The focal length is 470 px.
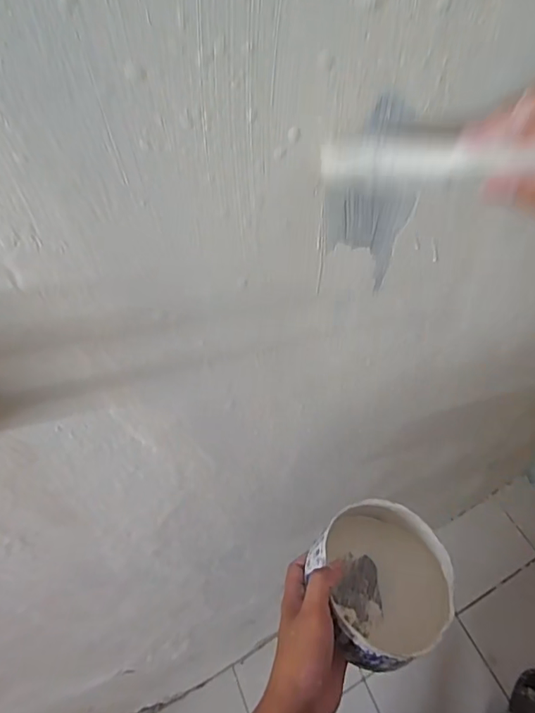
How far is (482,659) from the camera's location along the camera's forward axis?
4.220 ft

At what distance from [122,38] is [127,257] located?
0.119 meters

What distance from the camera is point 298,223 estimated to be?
32.3 centimetres

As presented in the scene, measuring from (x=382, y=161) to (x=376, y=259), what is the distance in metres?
0.095

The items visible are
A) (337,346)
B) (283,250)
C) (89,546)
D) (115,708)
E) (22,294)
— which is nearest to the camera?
(22,294)

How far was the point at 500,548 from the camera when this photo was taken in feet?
4.641

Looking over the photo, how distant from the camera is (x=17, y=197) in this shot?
9.27 inches

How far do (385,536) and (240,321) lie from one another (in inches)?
14.05

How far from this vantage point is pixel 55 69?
200 mm

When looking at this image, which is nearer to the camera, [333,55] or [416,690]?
[333,55]

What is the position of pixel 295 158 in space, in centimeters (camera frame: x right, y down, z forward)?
(1.7, -12.3, 28.1)

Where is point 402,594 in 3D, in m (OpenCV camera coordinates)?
(0.156, 0.267, 0.562)

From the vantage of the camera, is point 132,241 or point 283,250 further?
point 283,250

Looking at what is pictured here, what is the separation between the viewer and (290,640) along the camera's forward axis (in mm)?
454

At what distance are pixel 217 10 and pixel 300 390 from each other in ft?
1.149

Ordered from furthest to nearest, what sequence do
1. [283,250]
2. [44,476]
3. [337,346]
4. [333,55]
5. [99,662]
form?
[99,662]
[337,346]
[44,476]
[283,250]
[333,55]

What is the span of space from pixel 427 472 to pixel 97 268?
781mm

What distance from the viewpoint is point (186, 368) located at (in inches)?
15.15

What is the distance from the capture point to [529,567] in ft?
4.529

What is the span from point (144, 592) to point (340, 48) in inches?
27.04

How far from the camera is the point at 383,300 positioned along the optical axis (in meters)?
0.441

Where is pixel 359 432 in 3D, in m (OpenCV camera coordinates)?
(0.126, 0.099, 0.645)

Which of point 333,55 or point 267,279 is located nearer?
point 333,55
